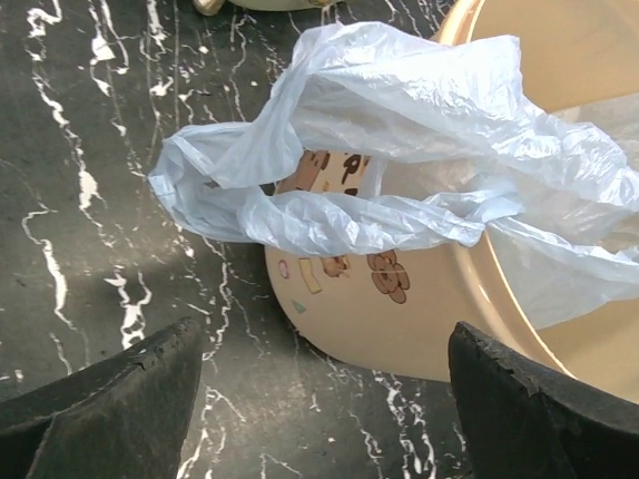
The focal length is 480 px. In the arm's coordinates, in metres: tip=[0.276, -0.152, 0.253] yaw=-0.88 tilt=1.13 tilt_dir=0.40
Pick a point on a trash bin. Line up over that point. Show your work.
Trash bin: at (376, 305)
Where the gripper would land: (155, 342)
Offset right in the image ≈ 0.083 m
Offset up in the image ≈ 0.019 m
Image right, in the arm's axes = (cos(yaw), sin(yaw)) = (cos(-0.88), sin(-0.88)) = (0.637, -0.771)
Image up, in the arm's axes = (-sin(yaw), cos(yaw)) = (0.771, 0.637)
Move = offset right · image right + offset up · image up = 0.083 · (0.637, -0.771) + 0.019 · (0.771, 0.637) = (0.068, -0.052) m
New position = tip + move = (0.276, -0.152) + (0.068, -0.052) = (0.344, -0.204) m
Length of the move = √(0.068² + (-0.052)²) = 0.086 m
Lined up before the move (within 0.02 m)? 0.086 ≥ 0.02, so no
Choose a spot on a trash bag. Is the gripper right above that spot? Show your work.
Trash bag: at (612, 189)
Where the gripper would land: (155, 342)
Offset right in the image ≈ 0.111 m
Offset up in the image ≈ 0.056 m
Image right, in the arm's axes = (cos(yaw), sin(yaw)) = (cos(-0.88), sin(-0.88)) = (0.637, -0.771)
Image up, in the arm's axes = (-sin(yaw), cos(yaw)) = (0.771, 0.637)
Move = offset right · image right + offset up · image up = 0.111 · (0.637, -0.771) + 0.056 · (0.771, 0.637) = (0.114, -0.050) m
New position = tip + move = (0.276, -0.152) + (0.114, -0.050) = (0.390, -0.202) m
Length of the move = √(0.114² + (-0.050)²) = 0.124 m
Lined up (within 0.02 m)? 0.124 ≥ 0.02, so no
